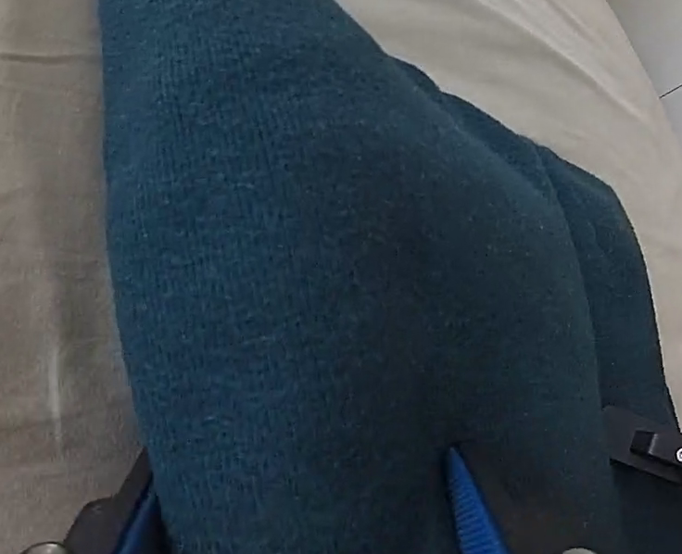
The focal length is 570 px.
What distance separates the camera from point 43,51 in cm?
12.3

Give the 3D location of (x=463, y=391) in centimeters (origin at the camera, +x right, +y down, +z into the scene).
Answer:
(2.7, 2.4, 11.9)

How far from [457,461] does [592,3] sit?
0.917 metres

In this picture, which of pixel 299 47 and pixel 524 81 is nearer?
pixel 299 47

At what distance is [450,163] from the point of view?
0.470 ft

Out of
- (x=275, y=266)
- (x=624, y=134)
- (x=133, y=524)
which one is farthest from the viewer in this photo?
(x=624, y=134)

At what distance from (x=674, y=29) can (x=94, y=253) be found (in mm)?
1948

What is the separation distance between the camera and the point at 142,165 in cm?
10.7

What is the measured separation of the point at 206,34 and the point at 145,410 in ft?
0.271

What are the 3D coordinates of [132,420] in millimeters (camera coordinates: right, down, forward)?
(-43, 30, 110)

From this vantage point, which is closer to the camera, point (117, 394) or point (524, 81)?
point (117, 394)

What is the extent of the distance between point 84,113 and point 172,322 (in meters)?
0.066

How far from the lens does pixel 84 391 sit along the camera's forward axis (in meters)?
0.105

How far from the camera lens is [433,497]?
10.4 centimetres

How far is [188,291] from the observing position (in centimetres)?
9.8

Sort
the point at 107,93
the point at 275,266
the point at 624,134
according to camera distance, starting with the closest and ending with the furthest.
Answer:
the point at 275,266 < the point at 107,93 < the point at 624,134

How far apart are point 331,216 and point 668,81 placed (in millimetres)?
1853

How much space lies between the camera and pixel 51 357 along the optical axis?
0.334 feet

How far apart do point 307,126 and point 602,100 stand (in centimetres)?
48.5

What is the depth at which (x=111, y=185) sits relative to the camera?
0.112 metres

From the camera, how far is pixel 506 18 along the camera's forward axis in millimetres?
379

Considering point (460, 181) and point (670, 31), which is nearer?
point (460, 181)

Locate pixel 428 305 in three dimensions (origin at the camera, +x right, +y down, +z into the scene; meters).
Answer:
(0.018, 0.006, 0.118)
